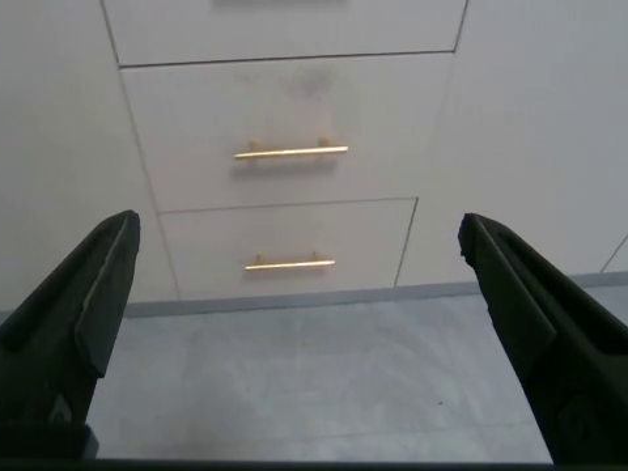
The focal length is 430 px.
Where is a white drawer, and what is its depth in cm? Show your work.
Position in the image: (170, 32)
Opposite edges: (113, 32), (457, 32)
Span in the image = 457 - 113 = 344 px
Real span ≈ 40.9 cm
Depth = focal length * real span / span in the image = 430 * 40.9 / 344 = 51.1 cm
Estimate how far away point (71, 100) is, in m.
0.54
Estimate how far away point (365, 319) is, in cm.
82.8
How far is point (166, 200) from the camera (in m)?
0.66
